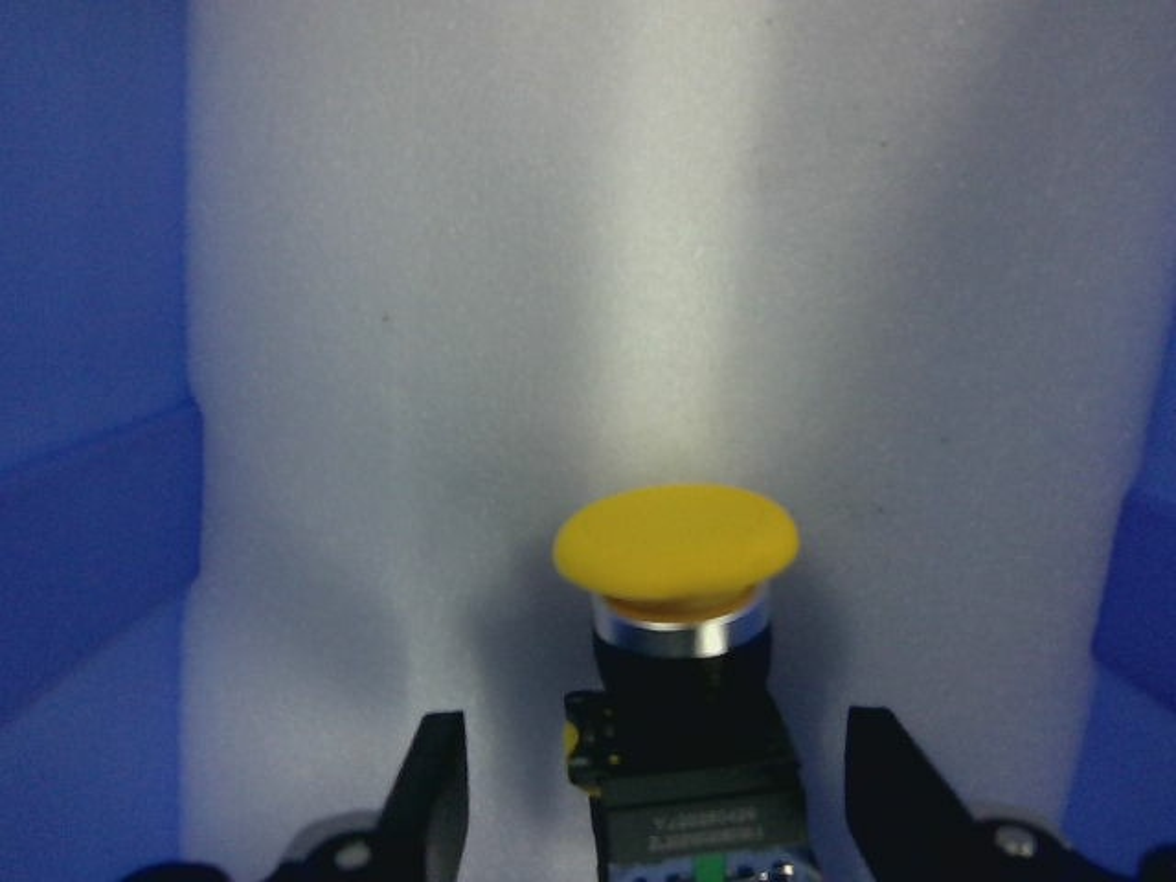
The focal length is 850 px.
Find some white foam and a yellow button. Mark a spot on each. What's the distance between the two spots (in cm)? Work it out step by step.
White foam: at (533, 258), depth: about 14.9 cm
Yellow button: at (680, 550), depth: about 13.7 cm
Gap in the image plane: about 5.5 cm
Depth gap = 14.9 - 13.7 = 1.2 cm
Straight-line distance = sqrt(gap in the image plane^2 + depth gap^2) = sqrt(5.5^2 + 1.2^2) = 5.6 cm
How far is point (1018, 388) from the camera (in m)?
0.156
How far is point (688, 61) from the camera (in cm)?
14.4
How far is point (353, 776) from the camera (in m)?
0.167
